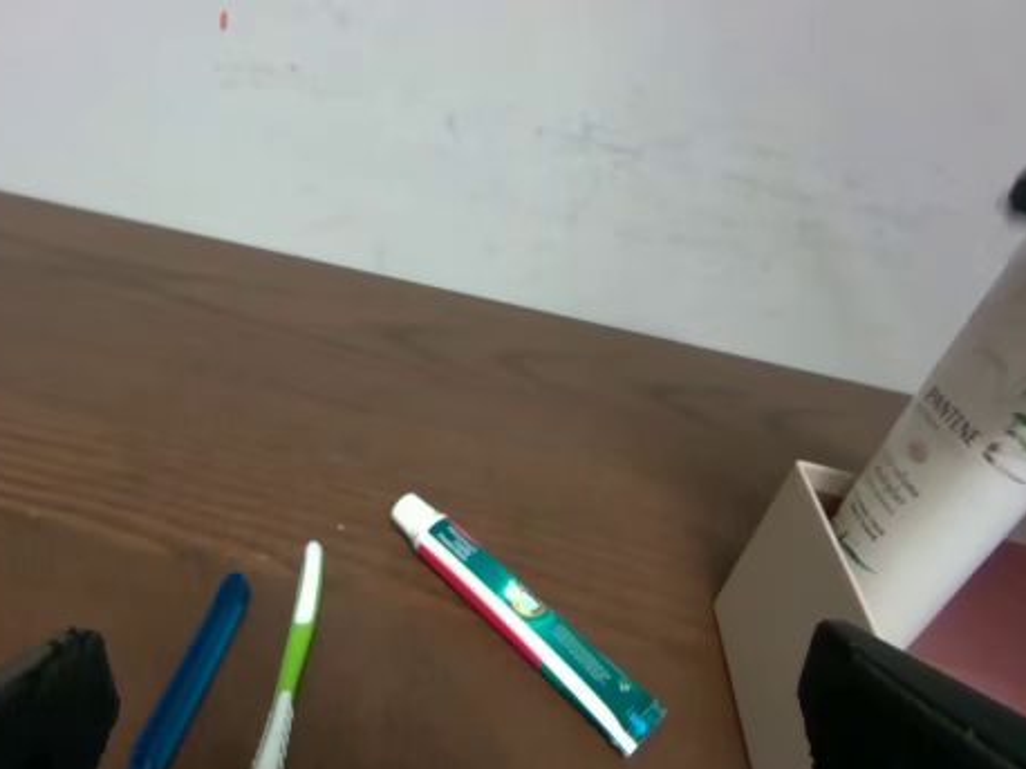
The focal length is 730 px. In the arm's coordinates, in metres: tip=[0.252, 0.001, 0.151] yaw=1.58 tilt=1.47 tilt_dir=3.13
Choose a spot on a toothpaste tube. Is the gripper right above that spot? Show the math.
Toothpaste tube: pixel (610, 698)
Where the gripper would land: below the picture
Gap right in the picture ~ 0.104 m
Gap up in the picture ~ 0.120 m
Picture right, in the arm's axes = (cos(yaw), sin(yaw)) = (cos(1.58), sin(1.58)) = (-0.009, 1.000)
Picture up, in the arm's axes = (-sin(yaw), cos(yaw)) = (-1.000, -0.009)
Move = gap right * picture right + gap up * picture up = 0.104 * (-0.009, 1.000) + 0.120 * (-1.000, -0.009) = (-0.121, 0.103) m
Target = tip + move = (0.252, 0.001) + (-0.121, 0.103) = (0.131, 0.104) m
Length of the move = sqrt((-0.121)**2 + 0.103**2) = 0.159 m
Lined up (within 0.02 m)? 0.159 >= 0.02, so no
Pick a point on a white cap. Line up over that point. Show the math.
White cap: pixel (417, 516)
Where the gripper would land: below the picture
Gap right in the picture ~ 0.023 m
Gap up in the picture ~ 0.199 m
Picture right, in the arm's axes = (cos(yaw), sin(yaw)) = (cos(1.58), sin(1.58)) = (-0.009, 1.000)
Picture up, in the arm's axes = (-sin(yaw), cos(yaw)) = (-1.000, -0.009)
Move = gap right * picture right + gap up * picture up = 0.023 * (-0.009, 1.000) + 0.199 * (-1.000, -0.009) = (-0.199, 0.021) m
Target = tip + move = (0.252, 0.001) + (-0.199, 0.021) = (0.053, 0.022) m
Length of the move = sqrt((-0.199)**2 + 0.021**2) = 0.200 m
Lined up before moving (within 0.02 m)? 0.200 >= 0.02, so no
